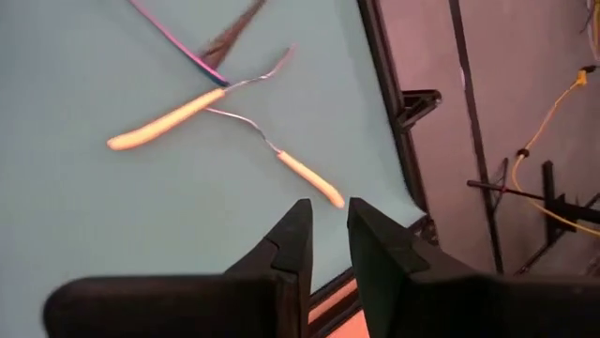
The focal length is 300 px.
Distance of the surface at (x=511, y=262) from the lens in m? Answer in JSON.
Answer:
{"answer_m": 2.26}
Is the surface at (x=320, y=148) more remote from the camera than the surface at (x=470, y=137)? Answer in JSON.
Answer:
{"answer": false}
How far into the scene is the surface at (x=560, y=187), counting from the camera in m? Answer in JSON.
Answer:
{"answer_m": 2.36}
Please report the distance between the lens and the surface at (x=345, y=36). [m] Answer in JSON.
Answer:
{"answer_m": 0.36}
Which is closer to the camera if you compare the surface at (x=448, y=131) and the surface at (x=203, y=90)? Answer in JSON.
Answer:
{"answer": "surface at (x=203, y=90)"}
